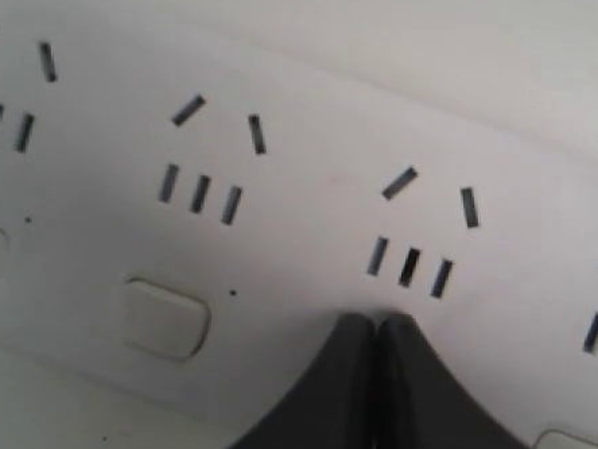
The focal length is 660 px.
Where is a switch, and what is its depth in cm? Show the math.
Position in the image: (163, 316)
Edges: (126, 308), (204, 337)
Apparent span = √((204 - 126)² + (337 - 308)²) = 83 px
Physical span ≈ 1.7 cm
Depth = focal length · physical span / apparent span = 660 · 1.7 / 83 = 13.5 cm
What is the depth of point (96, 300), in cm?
13.2
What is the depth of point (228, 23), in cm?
12.7
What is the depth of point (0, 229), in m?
0.132
